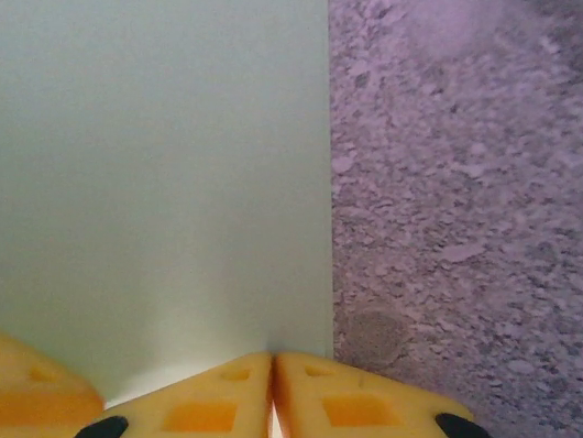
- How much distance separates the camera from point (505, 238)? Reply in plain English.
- About 63 mm.
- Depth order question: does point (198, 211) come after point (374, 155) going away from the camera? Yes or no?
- Yes.
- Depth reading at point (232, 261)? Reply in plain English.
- I'd estimate 89 mm.
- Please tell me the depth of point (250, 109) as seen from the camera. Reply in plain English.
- It's roughly 77 mm from the lens.
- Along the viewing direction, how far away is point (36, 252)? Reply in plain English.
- It's roughly 123 mm from the lens.
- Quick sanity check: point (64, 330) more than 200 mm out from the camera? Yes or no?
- No.
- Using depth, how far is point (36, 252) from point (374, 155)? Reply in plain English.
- ~106 mm
